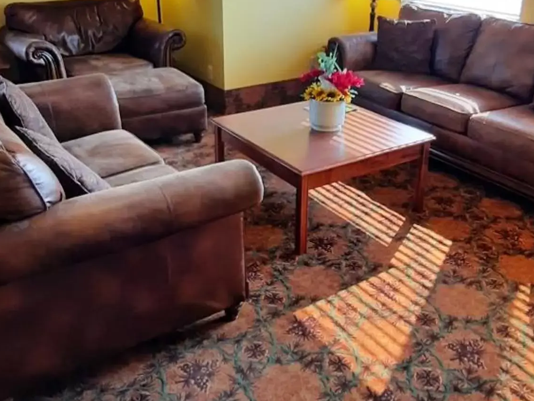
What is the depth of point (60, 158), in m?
2.225
